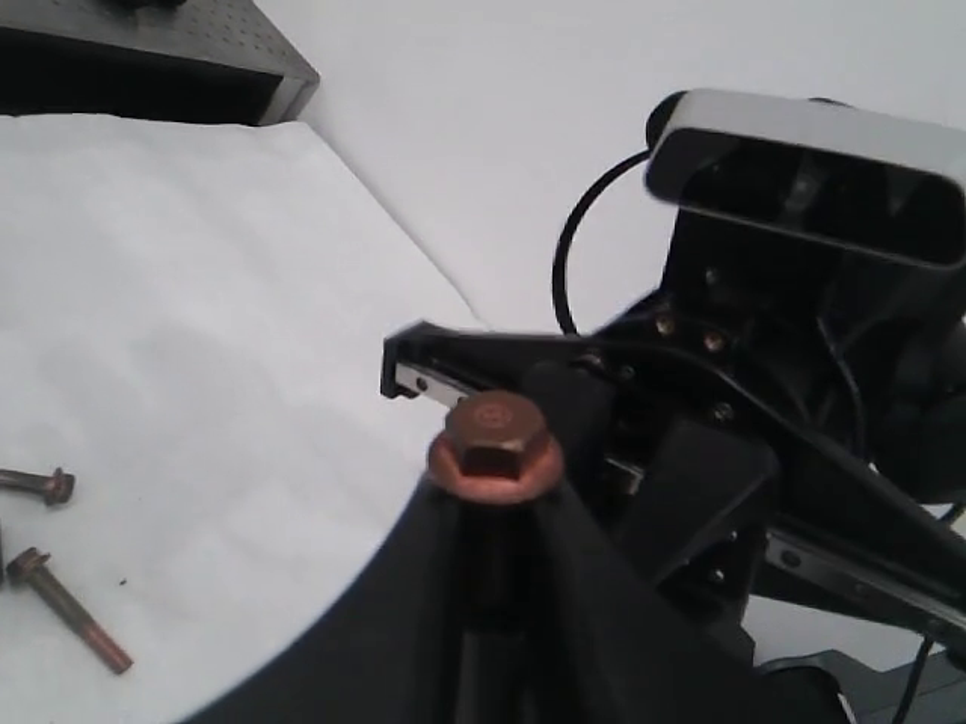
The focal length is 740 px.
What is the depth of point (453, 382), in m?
0.214
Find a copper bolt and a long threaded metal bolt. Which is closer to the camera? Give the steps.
Copper bolt: pixel (494, 456), depth: about 10.0 cm
Long threaded metal bolt: pixel (27, 569), depth: about 36.0 cm
Comparison: 10.0 < 36.0
Closer: copper bolt
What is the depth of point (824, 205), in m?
0.173
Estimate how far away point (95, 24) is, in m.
0.660
